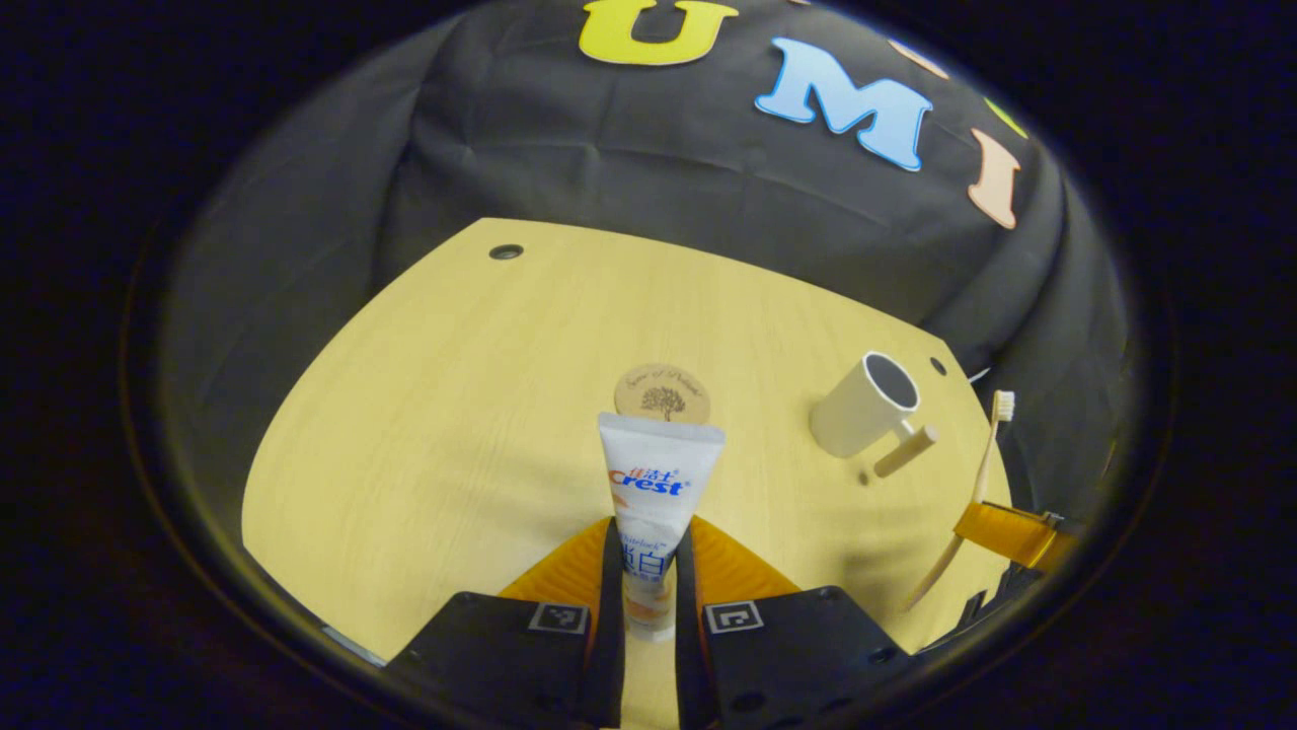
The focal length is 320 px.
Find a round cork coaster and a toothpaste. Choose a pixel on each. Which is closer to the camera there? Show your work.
Round cork coaster: pixel (660, 393), depth ≈ 35.9 cm
Toothpaste: pixel (660, 454), depth ≈ 9.5 cm
Comparison: 9.5 < 35.9
Closer to the camera: toothpaste
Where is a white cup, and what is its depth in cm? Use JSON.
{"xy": [866, 409], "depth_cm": 27.9}
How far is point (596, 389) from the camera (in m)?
0.345
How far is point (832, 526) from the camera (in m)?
0.266
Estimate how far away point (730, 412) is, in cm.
35.9
